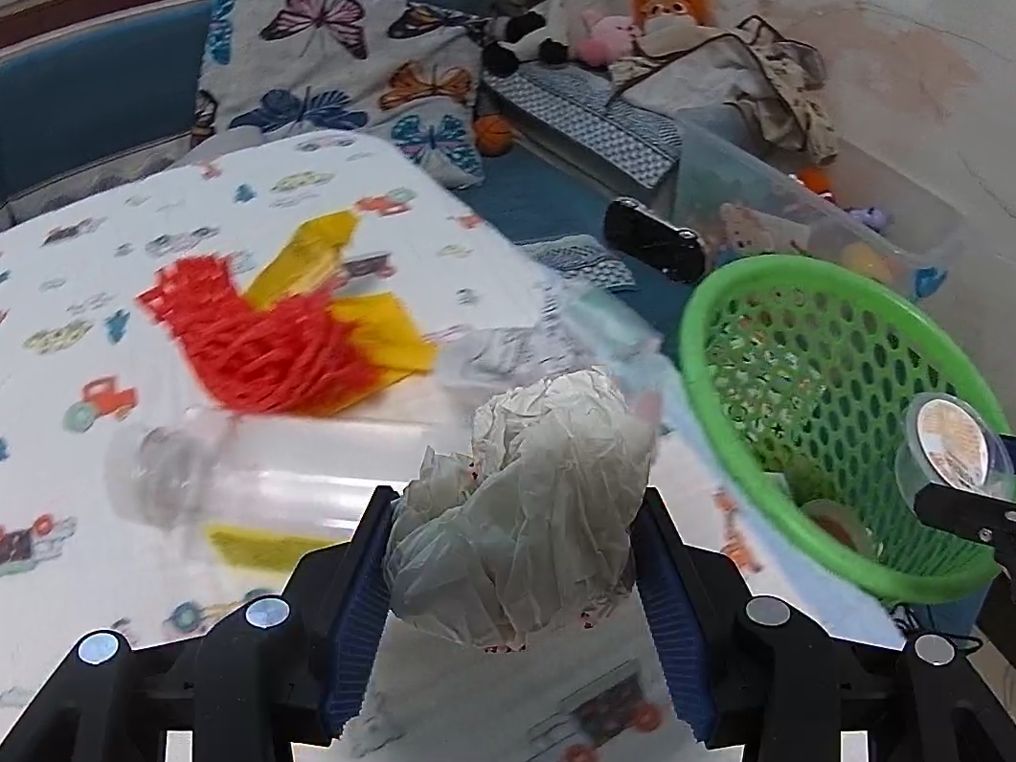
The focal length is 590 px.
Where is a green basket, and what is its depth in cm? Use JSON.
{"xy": [802, 361], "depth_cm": 44.9}
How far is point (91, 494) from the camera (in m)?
0.215
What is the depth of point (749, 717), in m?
0.061
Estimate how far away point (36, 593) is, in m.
0.174
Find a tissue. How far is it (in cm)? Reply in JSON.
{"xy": [510, 538], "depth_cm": 9.9}
